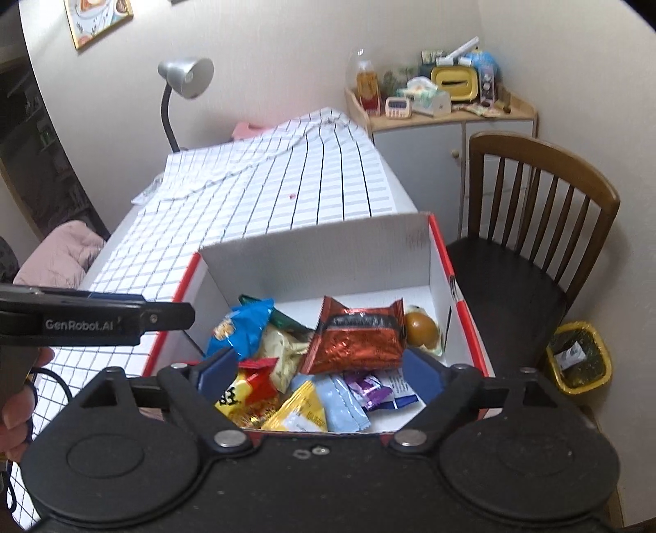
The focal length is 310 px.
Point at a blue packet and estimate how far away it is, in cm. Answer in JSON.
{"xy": [242, 326], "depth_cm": 30.4}
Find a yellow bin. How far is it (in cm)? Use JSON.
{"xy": [572, 380], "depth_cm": 69.8}
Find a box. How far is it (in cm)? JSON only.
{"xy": [374, 261], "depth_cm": 35.6}
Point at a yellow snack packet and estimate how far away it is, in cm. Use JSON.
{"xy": [301, 413], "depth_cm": 24.1}
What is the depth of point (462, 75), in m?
0.789
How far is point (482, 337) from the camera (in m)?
0.630
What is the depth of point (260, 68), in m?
0.899
